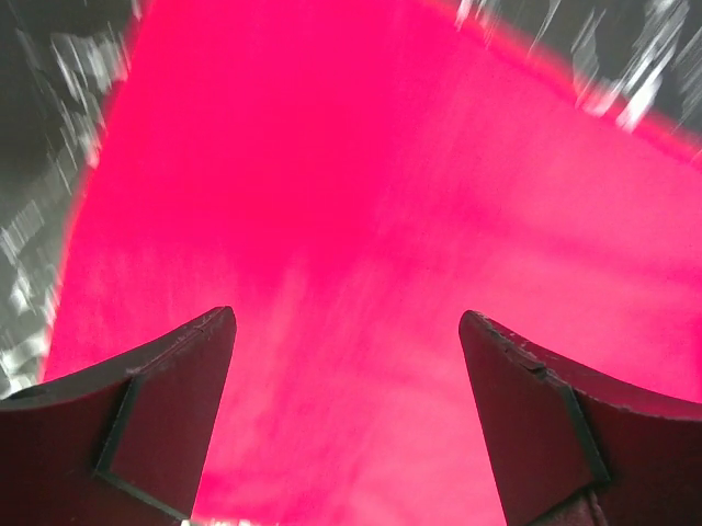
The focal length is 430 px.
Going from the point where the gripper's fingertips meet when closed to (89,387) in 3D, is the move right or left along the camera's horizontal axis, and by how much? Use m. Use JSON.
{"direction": "left", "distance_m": 0.047}

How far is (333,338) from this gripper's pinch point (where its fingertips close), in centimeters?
11.5

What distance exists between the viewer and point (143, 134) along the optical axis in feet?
0.699

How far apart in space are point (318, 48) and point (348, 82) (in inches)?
0.91

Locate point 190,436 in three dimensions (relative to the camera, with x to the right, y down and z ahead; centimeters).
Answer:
(-4.2, 4.4, 11.1)

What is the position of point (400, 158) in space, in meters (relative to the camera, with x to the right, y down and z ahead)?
(0.028, -0.064, 0.251)

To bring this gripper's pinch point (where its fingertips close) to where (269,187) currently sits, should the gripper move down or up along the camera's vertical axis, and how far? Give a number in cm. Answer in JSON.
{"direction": "up", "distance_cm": 6.3}

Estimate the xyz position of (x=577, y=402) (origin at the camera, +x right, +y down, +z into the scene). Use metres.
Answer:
(0.041, 0.025, 0.077)

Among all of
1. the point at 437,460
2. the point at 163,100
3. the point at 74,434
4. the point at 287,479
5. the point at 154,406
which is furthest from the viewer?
the point at 437,460

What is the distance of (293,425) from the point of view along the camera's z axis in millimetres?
266

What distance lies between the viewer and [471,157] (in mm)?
262

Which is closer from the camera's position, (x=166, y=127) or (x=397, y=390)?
(x=166, y=127)

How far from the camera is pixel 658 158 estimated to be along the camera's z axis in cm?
30.1

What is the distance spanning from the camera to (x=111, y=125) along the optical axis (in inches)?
8.23

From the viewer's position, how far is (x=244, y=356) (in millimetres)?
249

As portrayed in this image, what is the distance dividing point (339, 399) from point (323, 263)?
89 mm

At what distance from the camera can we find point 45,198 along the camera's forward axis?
0.208 meters

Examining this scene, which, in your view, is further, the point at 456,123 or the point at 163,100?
the point at 456,123

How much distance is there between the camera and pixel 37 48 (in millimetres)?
196

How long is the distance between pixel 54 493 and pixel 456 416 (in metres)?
0.270

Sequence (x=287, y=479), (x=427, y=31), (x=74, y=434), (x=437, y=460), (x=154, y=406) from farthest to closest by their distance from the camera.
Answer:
(x=437, y=460) > (x=287, y=479) > (x=427, y=31) > (x=154, y=406) > (x=74, y=434)

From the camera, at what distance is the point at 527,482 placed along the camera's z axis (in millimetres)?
97

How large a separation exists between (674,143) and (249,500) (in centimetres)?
37.9

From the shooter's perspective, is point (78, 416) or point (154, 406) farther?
point (154, 406)

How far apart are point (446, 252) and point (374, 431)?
0.126m

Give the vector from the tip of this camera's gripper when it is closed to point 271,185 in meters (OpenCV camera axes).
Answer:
(-0.043, -0.064, 0.085)
